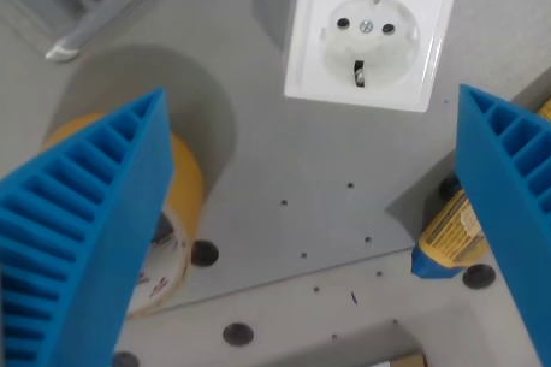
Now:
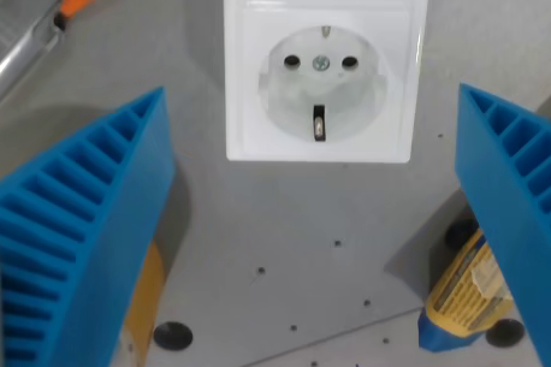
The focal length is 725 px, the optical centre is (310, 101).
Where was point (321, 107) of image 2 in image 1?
[361, 62]
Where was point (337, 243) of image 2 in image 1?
[350, 185]
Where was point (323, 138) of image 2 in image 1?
[362, 85]
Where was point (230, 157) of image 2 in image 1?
[286, 93]
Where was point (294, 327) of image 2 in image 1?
[304, 255]
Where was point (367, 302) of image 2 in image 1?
[368, 239]
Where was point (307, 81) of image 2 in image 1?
[353, 40]
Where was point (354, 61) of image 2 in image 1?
[392, 28]
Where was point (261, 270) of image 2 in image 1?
[284, 202]
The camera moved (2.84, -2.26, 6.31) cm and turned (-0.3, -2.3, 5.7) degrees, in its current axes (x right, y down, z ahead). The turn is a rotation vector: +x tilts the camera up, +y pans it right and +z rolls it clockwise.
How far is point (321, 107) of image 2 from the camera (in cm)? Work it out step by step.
Match in image 1: (361, 62)
Lens distortion: small
With the camera's turn undone = (361, 62) rotated by (0.3, 2.3, -5.7) degrees = (386, 52)
Disparity in x = 386 − 321 = 65 px
Pixels from centre = 386 − 310 = 76 px
Depth = (focal length × move right − pixels from centre × move ahead) ÷ disparity = (725 × 2.84 − 76 × 6.31) ÷ 65 = (2059 − 479.56) ÷ 65 = 1579.44 ÷ 65 = 24.3 cm
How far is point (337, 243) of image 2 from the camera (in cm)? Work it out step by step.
Match in image 1: (350, 185)
Lens distortion: small
With the camera's turn undone = (350, 185) rotated by (0.3, 2.3, -5.7) degrees = (387, 176)
Disparity in y = 176 − 243 = -67 px
Pixels from centre = 176 − 101 = 75 px
Depth = (focal length × move down − pixels from centre × move ahead) ÷ disparity = (725 × (-2.26) − 75 × 6.31) ÷ (-67) = (-1638.5 − 473.25) ÷ (-67) = -2111.75 ÷ (-67) = 31.5 cm
